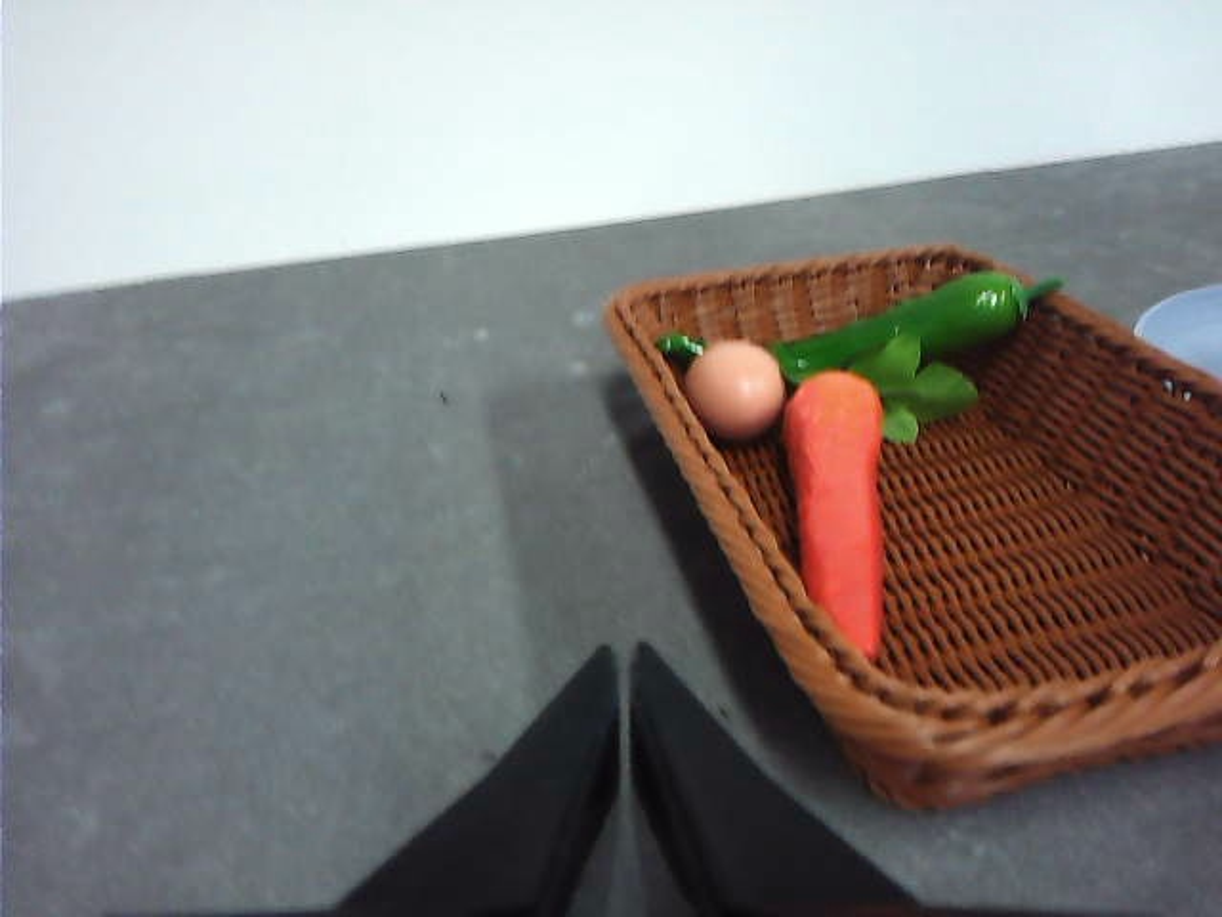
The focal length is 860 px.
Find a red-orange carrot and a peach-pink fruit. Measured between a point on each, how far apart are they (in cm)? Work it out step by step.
Red-orange carrot: pixel (841, 505), depth ≈ 29.6 cm
Peach-pink fruit: pixel (736, 388), depth ≈ 36.6 cm
Difference across the image ≈ 5.3 cm
Depth difference = 36.6 − 29.6 = 7.0 cm
Total distance = √(difference across the image² + depth difference²) = √(5.3² + 7.0²) = 8.8 cm
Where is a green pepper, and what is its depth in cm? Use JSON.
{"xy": [917, 325], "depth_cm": 39.1}
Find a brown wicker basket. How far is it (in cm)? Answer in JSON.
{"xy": [1070, 554], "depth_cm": 31.5}
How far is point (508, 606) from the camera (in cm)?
32.6
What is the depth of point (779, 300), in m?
0.439
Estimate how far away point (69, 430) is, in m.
0.466
